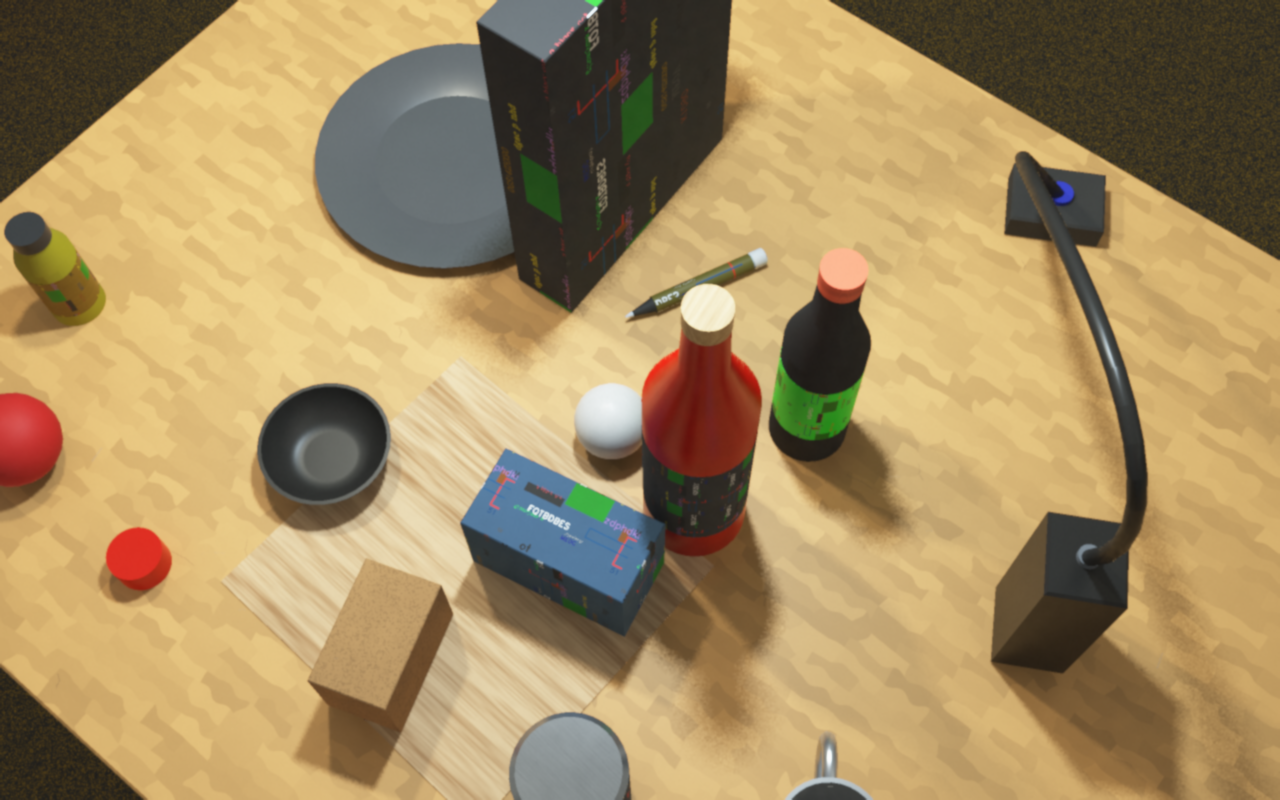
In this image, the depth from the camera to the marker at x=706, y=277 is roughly 111.9 centimeters.
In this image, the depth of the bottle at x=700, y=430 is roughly 85.0 centimeters.
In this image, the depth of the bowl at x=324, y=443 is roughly 106.8 centimeters.
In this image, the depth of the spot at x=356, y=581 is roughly 95.3 centimeters.
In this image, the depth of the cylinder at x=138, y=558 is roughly 100.9 centimeters.
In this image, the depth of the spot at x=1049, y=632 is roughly 91.6 centimeters.
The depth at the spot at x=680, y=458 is 87.4 centimeters.
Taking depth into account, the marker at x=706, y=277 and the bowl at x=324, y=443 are 32.6 centimeters apart.
